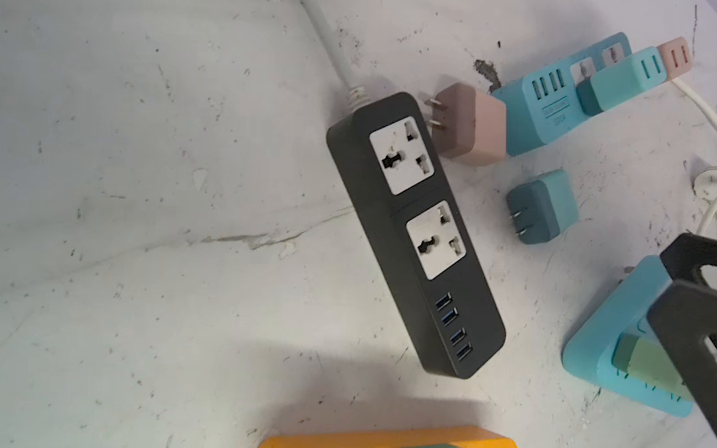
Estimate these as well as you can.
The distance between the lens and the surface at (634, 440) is 381 mm.
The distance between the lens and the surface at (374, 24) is 293 mm.
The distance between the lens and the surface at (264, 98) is 250 mm.
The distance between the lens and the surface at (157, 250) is 214 mm.
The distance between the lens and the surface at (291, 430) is 232 mm.
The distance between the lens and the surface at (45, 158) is 198 mm.
